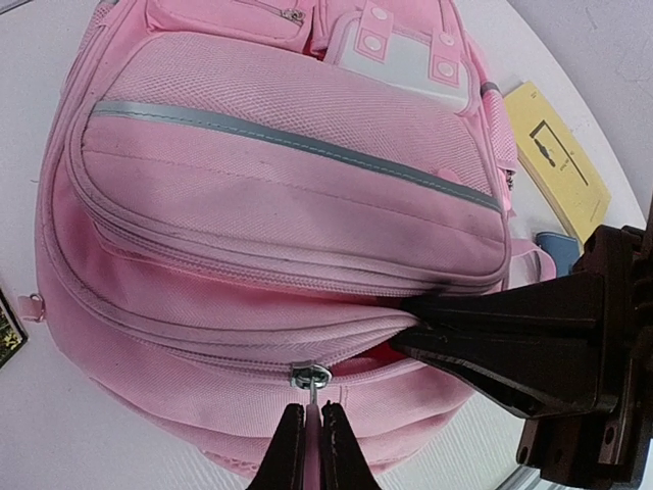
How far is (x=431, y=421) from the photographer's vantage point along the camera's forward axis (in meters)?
0.14

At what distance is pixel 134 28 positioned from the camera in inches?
6.23

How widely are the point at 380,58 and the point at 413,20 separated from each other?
2.62 inches

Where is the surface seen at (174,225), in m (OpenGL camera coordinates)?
(-0.045, 0.004, -0.104)

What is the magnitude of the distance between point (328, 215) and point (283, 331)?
4.5cm

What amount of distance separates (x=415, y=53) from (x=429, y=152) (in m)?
0.11

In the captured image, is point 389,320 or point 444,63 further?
point 444,63

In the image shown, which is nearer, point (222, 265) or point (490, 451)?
point (222, 265)

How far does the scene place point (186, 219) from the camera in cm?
10.6

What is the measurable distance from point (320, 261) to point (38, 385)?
230 millimetres

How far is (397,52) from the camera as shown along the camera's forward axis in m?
0.22

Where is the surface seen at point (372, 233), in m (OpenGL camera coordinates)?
(0.021, 0.002, -0.130)

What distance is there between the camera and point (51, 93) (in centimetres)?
23.8

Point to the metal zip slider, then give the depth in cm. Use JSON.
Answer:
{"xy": [309, 375], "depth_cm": 10.4}

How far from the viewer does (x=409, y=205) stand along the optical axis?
0.473 feet

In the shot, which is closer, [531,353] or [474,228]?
[531,353]

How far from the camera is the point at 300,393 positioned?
108 millimetres

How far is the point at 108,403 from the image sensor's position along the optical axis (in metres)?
0.19
